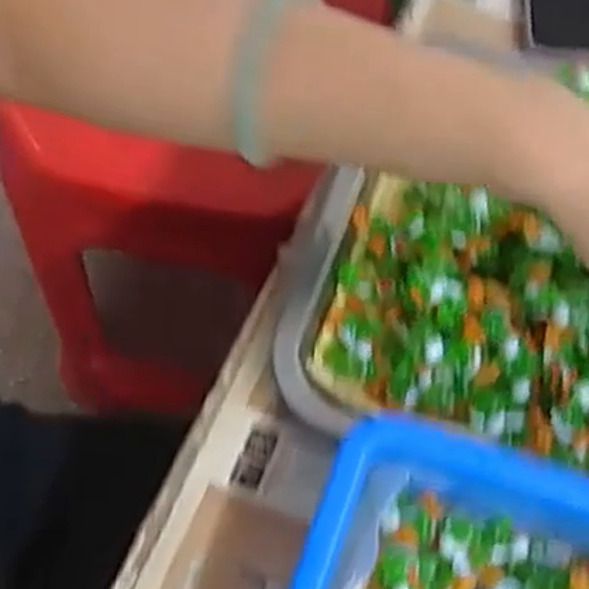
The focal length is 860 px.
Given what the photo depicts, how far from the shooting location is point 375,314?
383 millimetres

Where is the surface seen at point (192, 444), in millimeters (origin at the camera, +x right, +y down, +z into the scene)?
(-43, 65, 366)

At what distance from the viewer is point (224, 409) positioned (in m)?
0.371

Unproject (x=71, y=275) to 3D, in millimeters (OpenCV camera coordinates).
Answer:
(-209, -13, 850)

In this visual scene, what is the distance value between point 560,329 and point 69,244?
551mm

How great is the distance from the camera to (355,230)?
1.294ft

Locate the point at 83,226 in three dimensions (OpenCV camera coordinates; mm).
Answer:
(-176, -54, 768)

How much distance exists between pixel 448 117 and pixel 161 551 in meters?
0.204

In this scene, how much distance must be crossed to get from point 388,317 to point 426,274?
42 millimetres

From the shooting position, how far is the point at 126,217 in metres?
0.736

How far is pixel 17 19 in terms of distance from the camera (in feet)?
1.045

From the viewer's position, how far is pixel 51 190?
2.460 ft

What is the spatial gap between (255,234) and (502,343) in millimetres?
376

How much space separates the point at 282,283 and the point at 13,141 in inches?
16.39

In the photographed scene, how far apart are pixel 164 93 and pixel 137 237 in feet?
1.428

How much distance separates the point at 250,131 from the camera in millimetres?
319

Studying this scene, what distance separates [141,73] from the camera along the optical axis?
12.63 inches

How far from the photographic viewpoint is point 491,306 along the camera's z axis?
1.154ft
